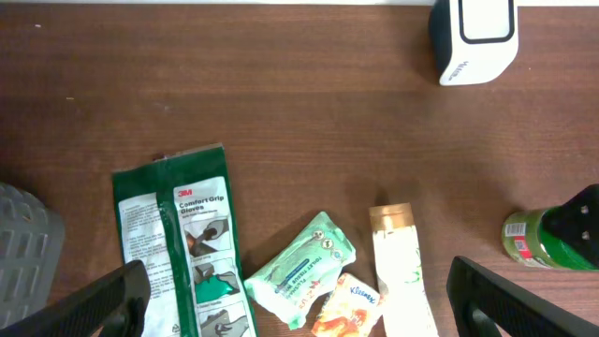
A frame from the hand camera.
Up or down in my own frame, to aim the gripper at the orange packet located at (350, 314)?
down
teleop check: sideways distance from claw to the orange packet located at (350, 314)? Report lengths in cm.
right by 5.4 cm
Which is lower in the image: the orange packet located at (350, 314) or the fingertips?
the orange packet located at (350, 314)
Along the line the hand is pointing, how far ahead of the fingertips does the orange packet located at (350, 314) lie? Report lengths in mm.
152 mm
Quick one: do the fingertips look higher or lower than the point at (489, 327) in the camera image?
higher
